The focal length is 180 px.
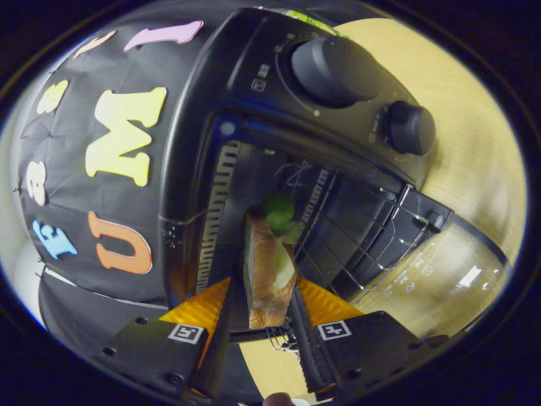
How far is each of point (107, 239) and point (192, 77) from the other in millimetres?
781

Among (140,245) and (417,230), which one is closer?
(417,230)

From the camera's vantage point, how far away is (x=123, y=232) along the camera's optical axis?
500 millimetres

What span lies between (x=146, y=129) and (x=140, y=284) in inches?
27.91

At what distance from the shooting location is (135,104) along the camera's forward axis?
372 mm

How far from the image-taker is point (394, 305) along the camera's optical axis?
4.52 inches

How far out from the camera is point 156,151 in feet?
1.44

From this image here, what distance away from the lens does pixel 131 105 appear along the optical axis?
14.56 inches

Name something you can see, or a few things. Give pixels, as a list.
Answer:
- light wooden table (469, 113)
- wire rack (362, 237)
- sandwich (267, 269)
- black toaster oven (209, 113)
- black cloth wall (80, 225)

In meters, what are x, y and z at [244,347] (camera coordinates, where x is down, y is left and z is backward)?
(0.495, 0.069, -0.381)

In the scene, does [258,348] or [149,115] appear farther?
[149,115]

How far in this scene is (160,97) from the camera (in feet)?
1.25

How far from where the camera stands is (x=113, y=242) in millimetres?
506

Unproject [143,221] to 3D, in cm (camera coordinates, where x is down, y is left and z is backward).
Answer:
(6.7, 41.7, -50.2)

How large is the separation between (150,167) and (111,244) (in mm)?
413

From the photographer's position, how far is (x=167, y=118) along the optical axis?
0.41 meters

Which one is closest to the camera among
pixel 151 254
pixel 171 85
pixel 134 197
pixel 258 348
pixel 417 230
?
pixel 417 230

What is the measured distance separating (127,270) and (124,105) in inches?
28.81
